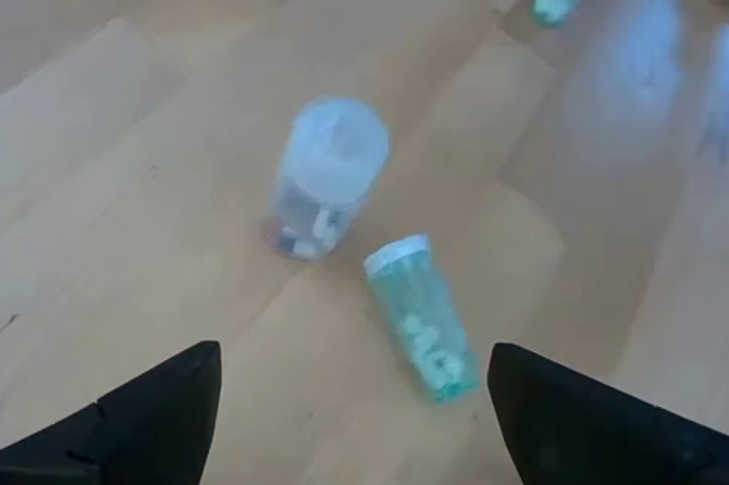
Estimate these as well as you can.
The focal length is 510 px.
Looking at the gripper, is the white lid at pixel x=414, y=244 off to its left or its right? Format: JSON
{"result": "right"}
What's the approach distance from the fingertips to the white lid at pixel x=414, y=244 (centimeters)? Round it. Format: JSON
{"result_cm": 10}
